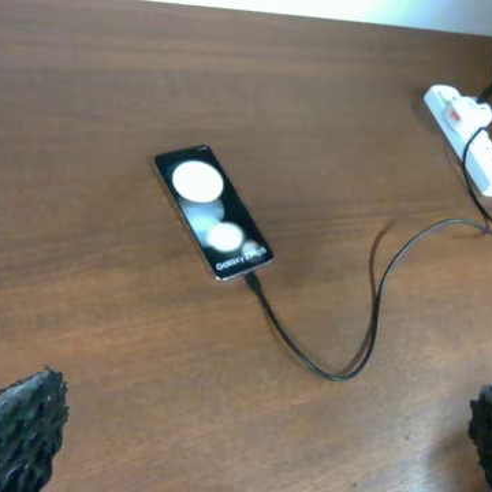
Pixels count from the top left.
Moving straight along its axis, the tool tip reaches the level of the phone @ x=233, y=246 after 13.7 inches.
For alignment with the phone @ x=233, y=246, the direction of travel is left.
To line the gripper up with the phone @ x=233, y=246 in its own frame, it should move 1.9 inches to the left and 5.2 inches down.
